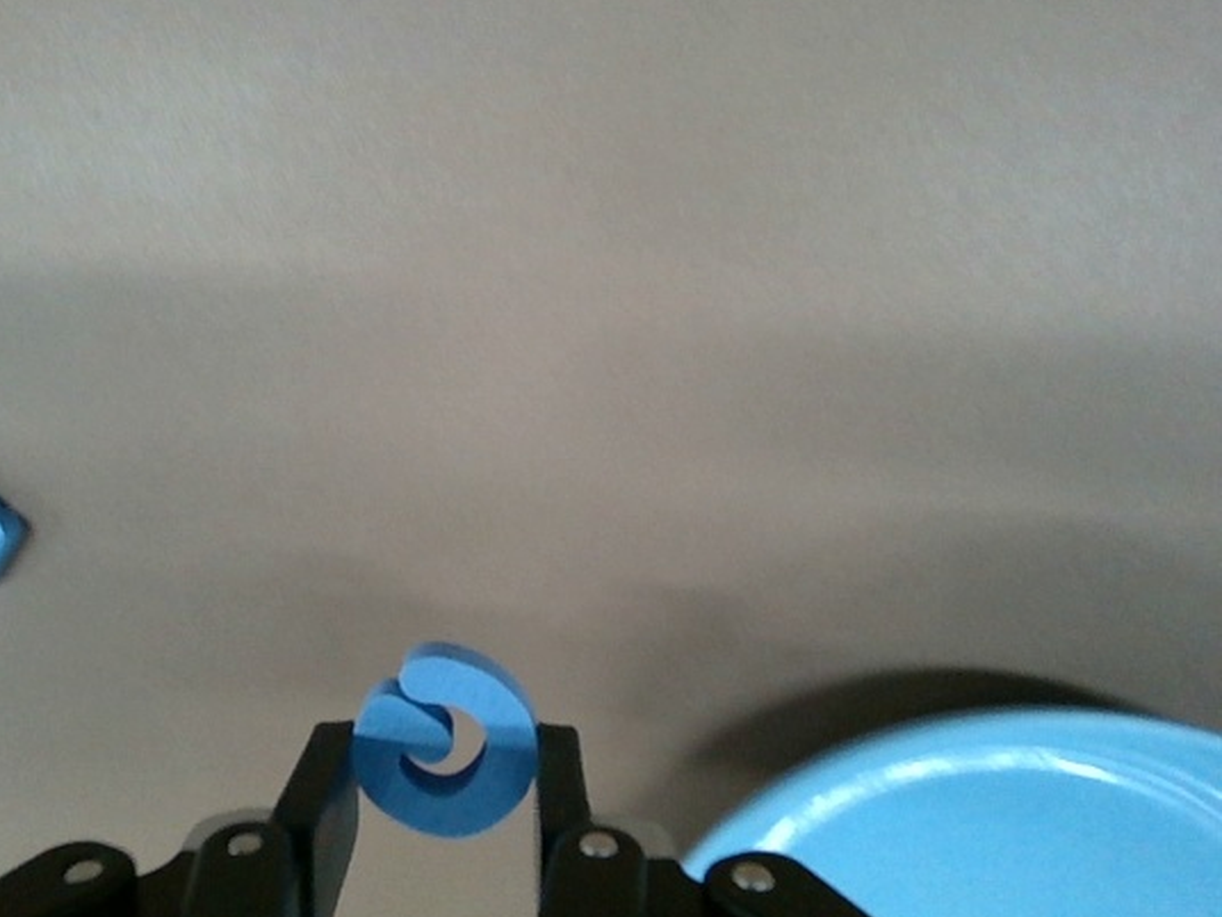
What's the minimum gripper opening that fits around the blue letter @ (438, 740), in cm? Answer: I'd estimate 3.3 cm.
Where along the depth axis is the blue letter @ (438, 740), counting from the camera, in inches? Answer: The depth is 6.0 in.
